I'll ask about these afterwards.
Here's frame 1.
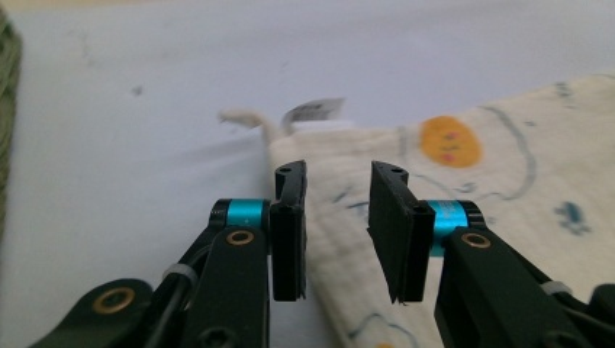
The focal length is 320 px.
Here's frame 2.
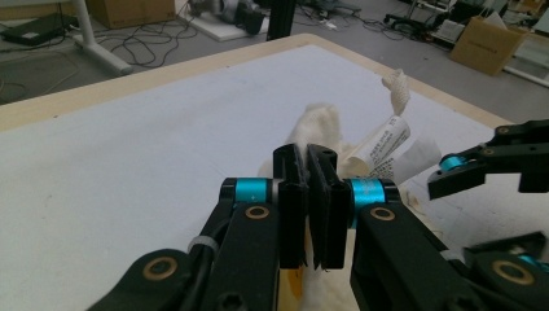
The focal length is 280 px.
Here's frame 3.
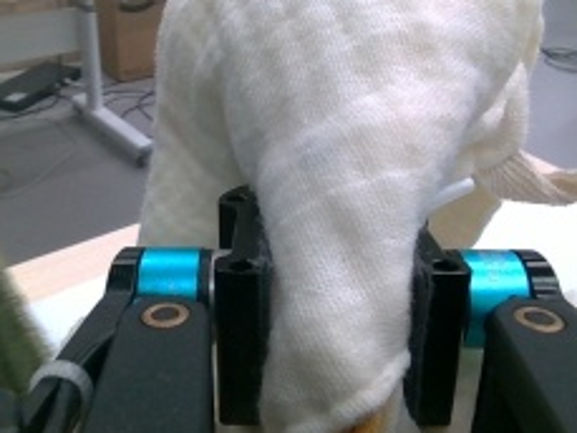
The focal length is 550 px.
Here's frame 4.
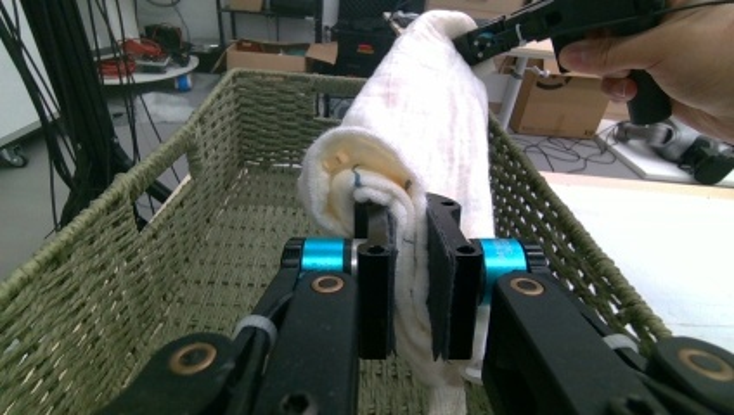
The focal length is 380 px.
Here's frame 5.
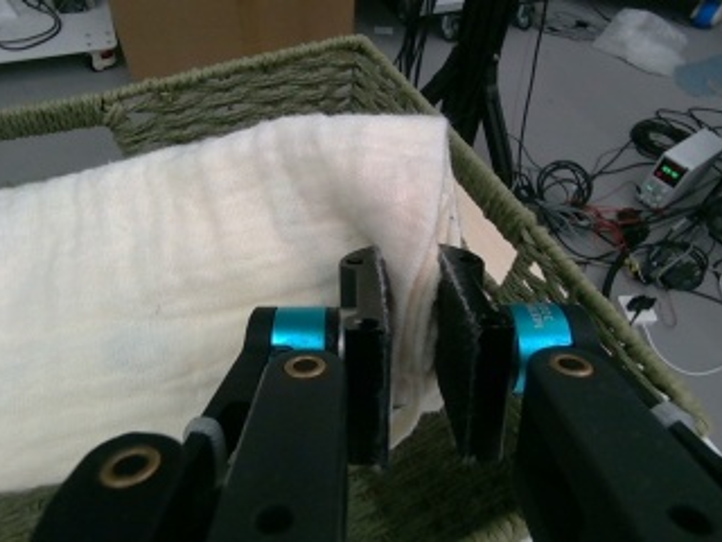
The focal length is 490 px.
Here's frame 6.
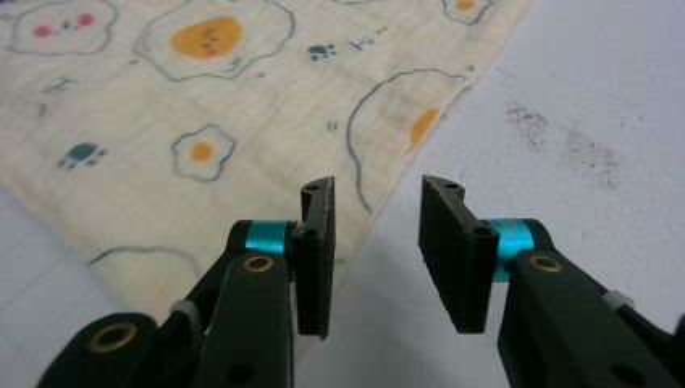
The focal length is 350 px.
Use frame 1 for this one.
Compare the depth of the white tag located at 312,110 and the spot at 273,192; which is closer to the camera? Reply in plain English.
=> It looks like the spot at 273,192 is nearer.
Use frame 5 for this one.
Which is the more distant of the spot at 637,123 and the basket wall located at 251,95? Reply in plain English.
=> Probably the spot at 637,123.
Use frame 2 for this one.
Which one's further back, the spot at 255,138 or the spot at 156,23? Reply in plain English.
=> The spot at 156,23, by depth.
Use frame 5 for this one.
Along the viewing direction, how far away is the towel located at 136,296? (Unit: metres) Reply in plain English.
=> Looks like 0.144m.
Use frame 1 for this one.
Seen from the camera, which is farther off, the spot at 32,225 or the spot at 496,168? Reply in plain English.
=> The spot at 496,168 is the farther one.
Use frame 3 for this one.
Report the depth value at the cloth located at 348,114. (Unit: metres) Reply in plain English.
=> 0.090m.
